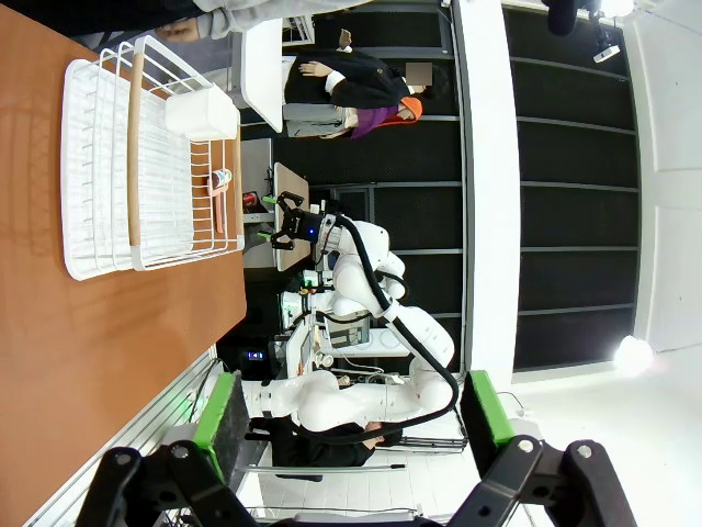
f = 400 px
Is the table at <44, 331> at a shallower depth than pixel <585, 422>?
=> yes
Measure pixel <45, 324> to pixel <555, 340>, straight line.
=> approx. 4.23 meters
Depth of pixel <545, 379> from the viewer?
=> approx. 3.58 meters
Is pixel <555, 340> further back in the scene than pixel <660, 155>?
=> yes
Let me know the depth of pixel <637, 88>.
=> approx. 3.08 meters
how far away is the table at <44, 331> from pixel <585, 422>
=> approx. 3.68 meters
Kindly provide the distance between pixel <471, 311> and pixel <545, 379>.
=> approx. 1.11 meters
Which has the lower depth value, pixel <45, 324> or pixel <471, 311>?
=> pixel <45, 324>
